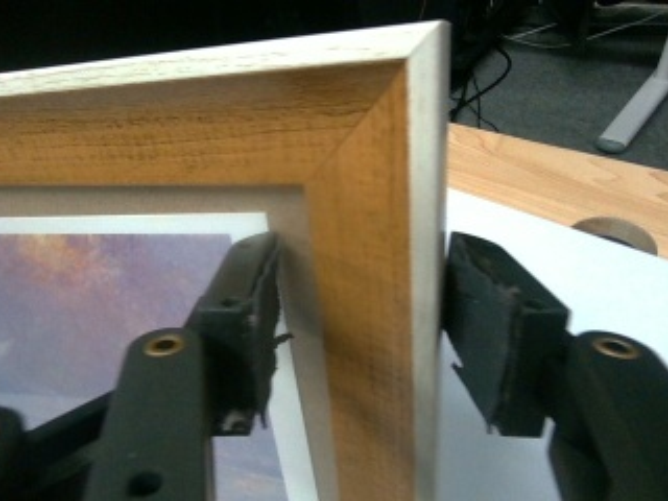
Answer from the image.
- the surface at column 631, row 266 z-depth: 25.4 centimeters
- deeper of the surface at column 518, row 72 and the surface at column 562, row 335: the surface at column 518, row 72
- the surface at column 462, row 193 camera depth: 32.0 centimeters
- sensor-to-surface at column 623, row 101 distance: 133.4 centimeters
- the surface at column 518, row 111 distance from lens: 140.2 centimeters
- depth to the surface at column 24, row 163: 10.5 centimeters
